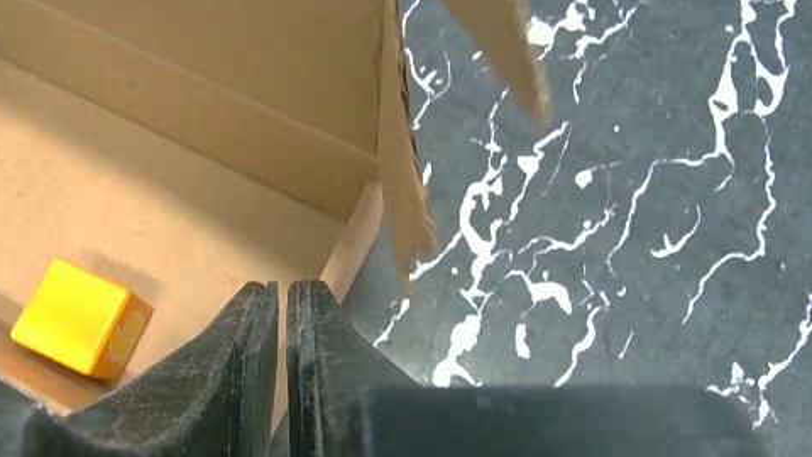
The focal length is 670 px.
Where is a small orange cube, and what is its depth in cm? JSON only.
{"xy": [83, 322], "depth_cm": 20.3}
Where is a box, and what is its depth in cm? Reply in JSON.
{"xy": [117, 65], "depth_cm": 22.0}
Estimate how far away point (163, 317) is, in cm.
23.5
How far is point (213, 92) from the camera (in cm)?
20.3
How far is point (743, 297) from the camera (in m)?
0.23
